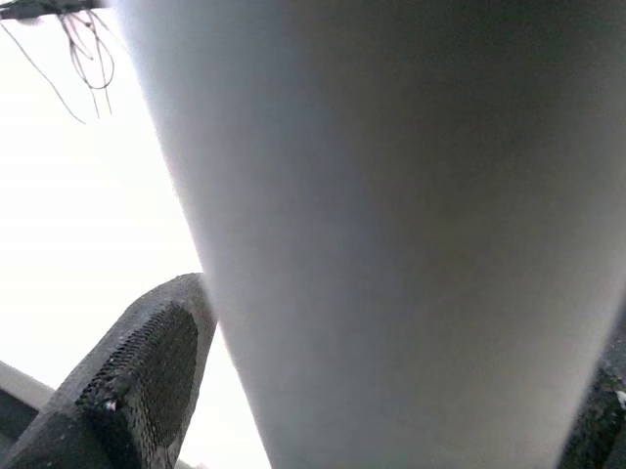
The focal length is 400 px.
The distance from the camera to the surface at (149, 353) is 6.6cm.
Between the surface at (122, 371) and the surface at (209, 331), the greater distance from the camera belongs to the surface at (209, 331).
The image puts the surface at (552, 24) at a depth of 3.1cm.
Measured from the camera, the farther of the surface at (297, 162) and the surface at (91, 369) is the surface at (91, 369).
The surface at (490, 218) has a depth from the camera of 3.9cm.
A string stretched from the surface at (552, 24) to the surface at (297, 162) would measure 2.4cm.
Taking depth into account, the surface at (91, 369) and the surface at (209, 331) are 2.8cm apart.
